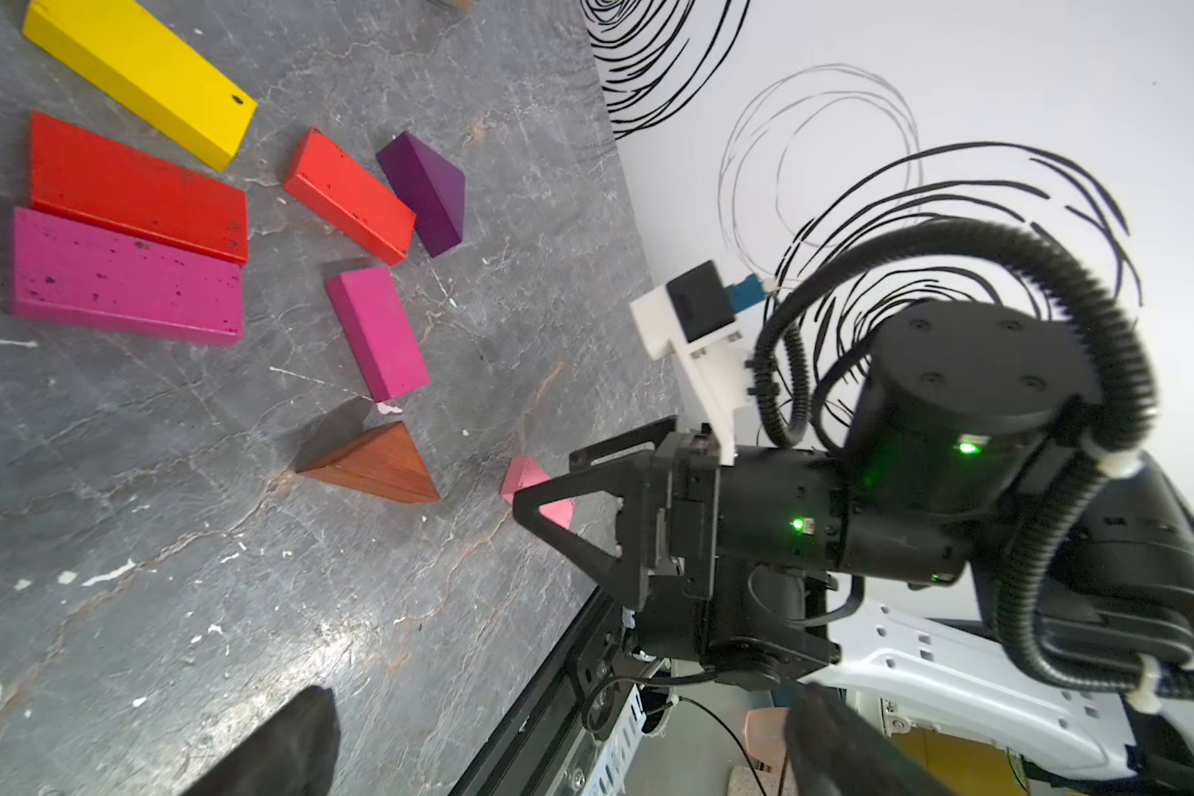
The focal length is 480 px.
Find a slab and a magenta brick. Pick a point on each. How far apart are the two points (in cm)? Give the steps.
Slab: at (100, 183), depth ≈ 16.0 cm
Magenta brick: at (90, 278), depth ≈ 15.4 cm
Difference in the image plane ≈ 3.1 cm
Depth difference = 16.0 - 15.4 = 0.6 cm
Total distance = sqrt(difference in the image plane^2 + depth difference^2) = sqrt(3.1^2 + 0.6^2) = 3.2 cm
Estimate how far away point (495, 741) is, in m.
0.28
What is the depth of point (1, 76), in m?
0.15
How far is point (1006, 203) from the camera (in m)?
0.44
